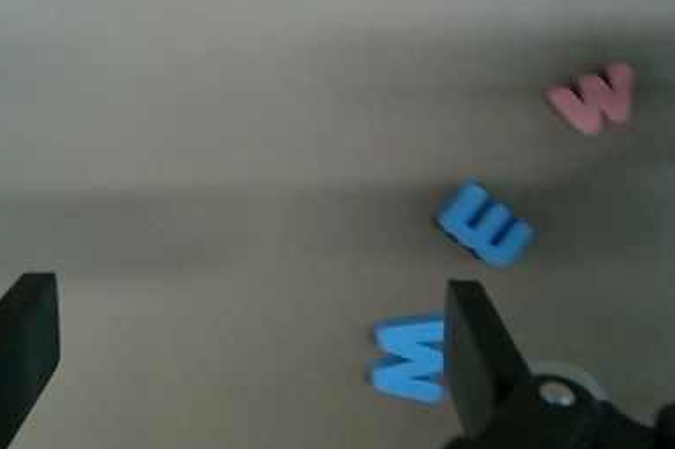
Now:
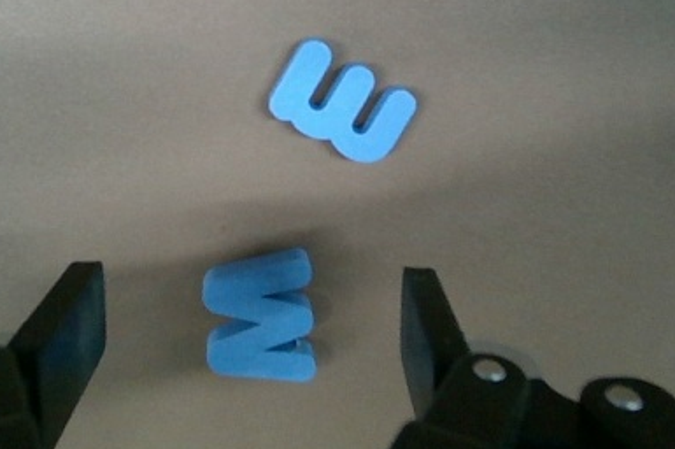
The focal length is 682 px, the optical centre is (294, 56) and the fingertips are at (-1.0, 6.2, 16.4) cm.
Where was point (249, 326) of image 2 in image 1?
[404, 361]
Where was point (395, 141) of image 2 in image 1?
[516, 254]
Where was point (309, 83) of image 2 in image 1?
[467, 211]
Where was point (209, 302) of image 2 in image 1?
[379, 342]
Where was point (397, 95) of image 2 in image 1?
[522, 226]
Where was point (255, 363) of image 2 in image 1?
[401, 386]
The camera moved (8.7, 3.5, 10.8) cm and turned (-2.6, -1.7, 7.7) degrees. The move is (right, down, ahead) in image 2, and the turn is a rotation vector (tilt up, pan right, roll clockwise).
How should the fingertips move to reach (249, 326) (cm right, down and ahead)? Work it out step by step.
Match in image 1: (404, 361)
Lens distortion: small
Without the rotation = (404, 361) rotated by (2.6, 1.7, -7.7) degrees = (460, 308)
Parallax in x = 460 - 249 = 211 px
Pixels from centre = 460 - 294 = 166 px
Depth = (focal length × move right - pixels from centre × move ahead) / parallax = (682 × 8.7 - 166 × 10.8) / 211 = (5933.4 - 1792.8) / 211 = 4140.6 / 211 = 19.6 cm
Right of the camera = (x - centre x) × depth / focal length = (249 - 294) × 19.6 / 682 = -1.3 cm
Down from the camera = (y - centre y) × depth / focal length = (326 - 56) × 19.6 / 682 = 7.8 cm
From the fingertips = (right, down, depth) - fingertips = (-1.3, 7.8, 19.6) - (-1.0, 6.2, 16.4) = (-0.3, 1.6, 3.2) cm
Between the fingers? no
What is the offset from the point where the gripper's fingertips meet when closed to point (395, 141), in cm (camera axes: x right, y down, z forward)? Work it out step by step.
Match in image 1: (516, 254)
Lens distortion: small
Without the rotation = (516, 254) rotated by (2.6, 1.7, -7.7) degrees = (559, 190)
Parallax in x = 559 - 395 = 164 px
Pixels from centre = 559 - 294 = 265 px
Depth = (focal length × move right - pixels from centre × move ahead) / parallax = (682 × 8.7 - 265 × 10.8) / 164 = (5933.4 - 2862) / 164 = 3071.4 / 164 = 18.7 cm
Right of the camera = (x - centre x) × depth / focal length = (395 - 294) × 18.7 / 682 = 2.8 cm
Down from the camera = (y - centre y) × depth / focal length = (141 - 56) × 18.7 / 682 = 2.3 cm
From the fingertips = (right, down, depth) - fingertips = (2.8, 2.3, 18.7) - (-1.0, 6.2, 16.4) = (3.8, -3.9, 2.3) cm
Between the fingers? no
